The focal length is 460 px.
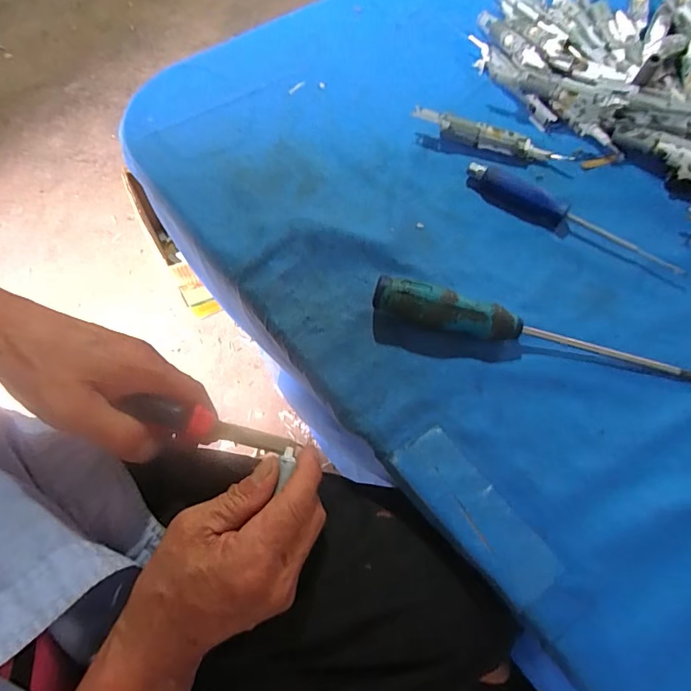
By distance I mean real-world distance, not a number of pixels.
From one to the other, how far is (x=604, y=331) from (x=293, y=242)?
24.9 cm

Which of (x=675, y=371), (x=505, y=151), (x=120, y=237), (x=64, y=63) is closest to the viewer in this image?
(x=675, y=371)

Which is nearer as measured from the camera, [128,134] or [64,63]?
[128,134]

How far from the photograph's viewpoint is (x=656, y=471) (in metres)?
0.30

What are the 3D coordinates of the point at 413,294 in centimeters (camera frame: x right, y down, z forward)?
(4.8, -3.6, 32.7)

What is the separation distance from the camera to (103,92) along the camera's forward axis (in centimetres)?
136.9

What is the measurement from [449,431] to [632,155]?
31.9cm

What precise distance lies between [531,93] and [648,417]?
31.7 cm

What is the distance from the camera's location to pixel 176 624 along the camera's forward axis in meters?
0.25

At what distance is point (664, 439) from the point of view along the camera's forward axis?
0.31 m

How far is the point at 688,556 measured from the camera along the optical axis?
0.922 ft

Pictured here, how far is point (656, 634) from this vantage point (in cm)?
26.4

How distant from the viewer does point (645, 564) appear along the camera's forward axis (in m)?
0.28

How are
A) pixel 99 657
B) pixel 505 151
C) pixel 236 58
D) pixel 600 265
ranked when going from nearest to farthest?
pixel 99 657, pixel 600 265, pixel 505 151, pixel 236 58

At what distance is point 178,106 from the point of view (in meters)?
0.45

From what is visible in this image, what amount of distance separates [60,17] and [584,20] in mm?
1755

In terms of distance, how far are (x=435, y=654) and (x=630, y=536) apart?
144 mm

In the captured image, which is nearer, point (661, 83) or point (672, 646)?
point (672, 646)

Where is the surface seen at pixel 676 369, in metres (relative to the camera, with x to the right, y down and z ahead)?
(0.239, 0.018, 0.335)

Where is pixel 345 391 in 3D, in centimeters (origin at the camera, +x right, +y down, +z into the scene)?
(0.0, 3.2, 32.5)

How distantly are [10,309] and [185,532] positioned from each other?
6.73 inches

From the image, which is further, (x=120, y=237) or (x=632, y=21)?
(x=120, y=237)

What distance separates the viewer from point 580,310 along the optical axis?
0.36 meters
